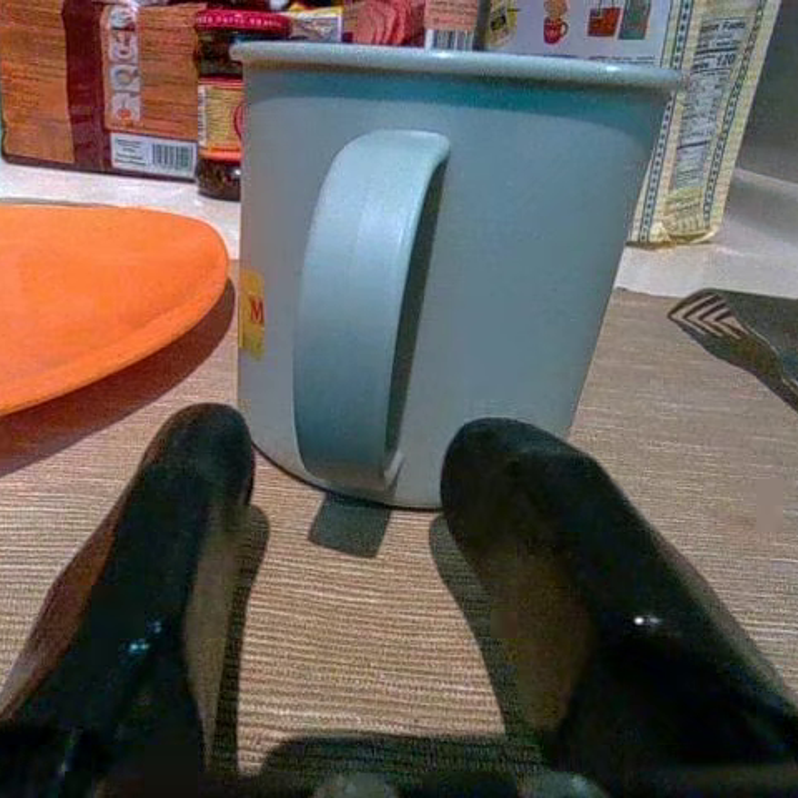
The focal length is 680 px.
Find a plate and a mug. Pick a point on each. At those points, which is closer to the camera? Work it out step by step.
Plate: pixel (73, 308), depth ≈ 21.1 cm
Mug: pixel (439, 200), depth ≈ 10.1 cm
Comparison: 10.1 < 21.1
Closer: mug
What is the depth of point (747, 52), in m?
0.342
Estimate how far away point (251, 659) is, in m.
0.100
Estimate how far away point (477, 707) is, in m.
0.095
